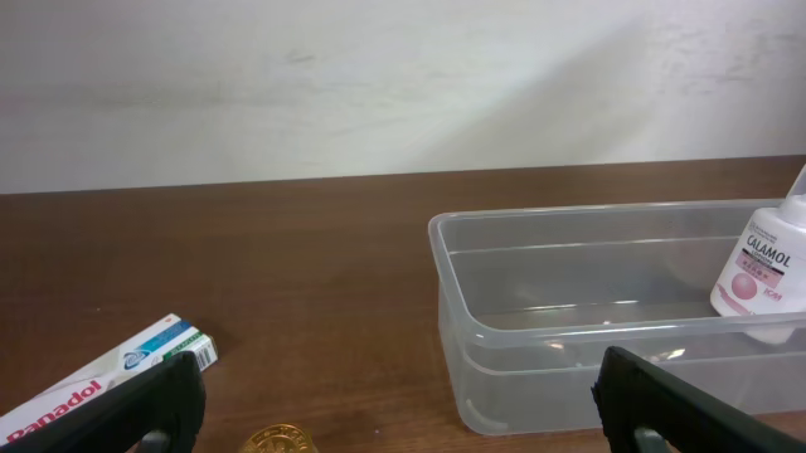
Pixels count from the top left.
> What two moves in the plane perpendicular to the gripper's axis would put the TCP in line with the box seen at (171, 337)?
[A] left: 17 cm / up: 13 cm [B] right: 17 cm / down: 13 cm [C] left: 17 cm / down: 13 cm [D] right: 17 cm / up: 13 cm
C
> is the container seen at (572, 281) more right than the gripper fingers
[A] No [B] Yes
B
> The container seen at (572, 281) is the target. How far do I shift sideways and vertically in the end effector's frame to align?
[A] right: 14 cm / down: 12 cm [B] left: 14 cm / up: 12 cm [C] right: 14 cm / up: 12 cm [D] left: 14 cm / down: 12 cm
A
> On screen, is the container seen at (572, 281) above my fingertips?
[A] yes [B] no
A
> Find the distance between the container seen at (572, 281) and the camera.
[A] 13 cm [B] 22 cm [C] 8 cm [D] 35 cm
D
